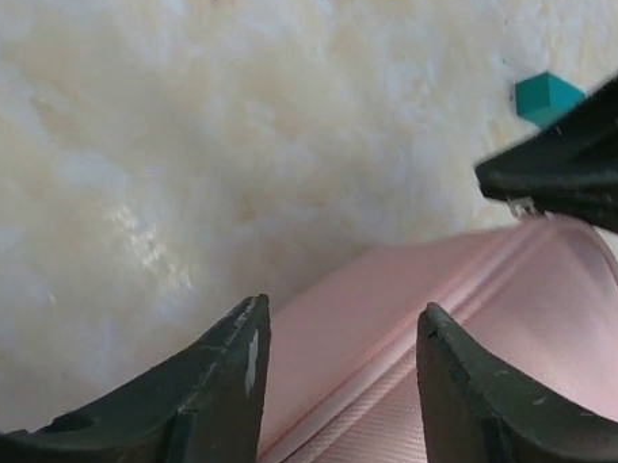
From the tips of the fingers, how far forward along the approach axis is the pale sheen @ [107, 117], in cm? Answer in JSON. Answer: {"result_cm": 9.2}
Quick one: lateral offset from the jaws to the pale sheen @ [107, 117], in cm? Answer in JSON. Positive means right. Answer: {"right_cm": -8.5}
